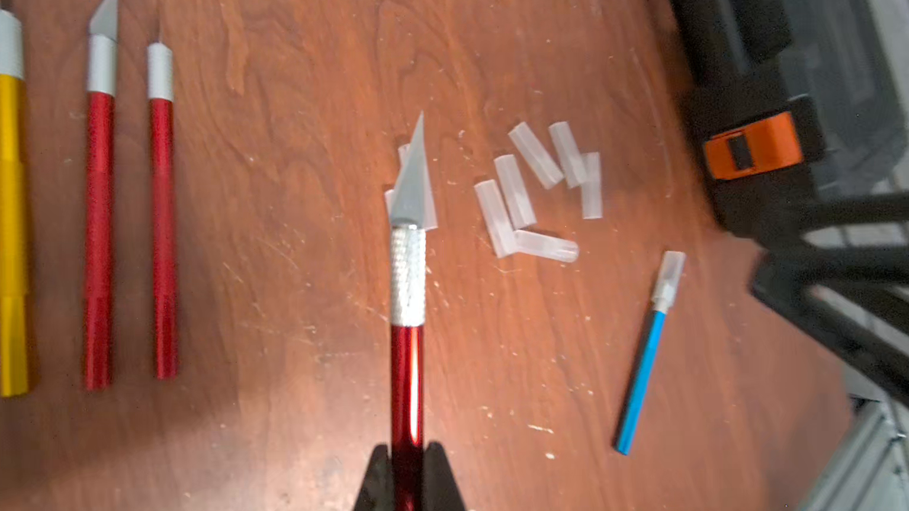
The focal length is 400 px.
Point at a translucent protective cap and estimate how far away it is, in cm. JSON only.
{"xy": [674, 258], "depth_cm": 30.2}
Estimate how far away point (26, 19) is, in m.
0.139
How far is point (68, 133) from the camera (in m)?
0.141
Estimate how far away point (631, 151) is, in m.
0.308
